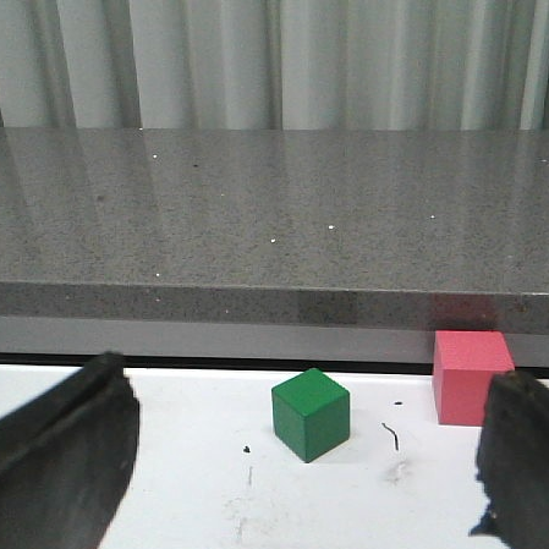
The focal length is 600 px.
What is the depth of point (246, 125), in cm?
116.5
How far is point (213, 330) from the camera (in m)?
0.595
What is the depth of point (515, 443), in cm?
9.6
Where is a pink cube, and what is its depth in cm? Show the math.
Position in the image: (467, 357)
Edge pixels: (471, 425), (474, 332)
Apparent span = √((474 - 471)² + (425 - 332)²) = 93 px
Physical span ≈ 8.2 cm
Depth = focal length × physical span / apparent span = 600 × 8.2 / 93 = 52.9 cm
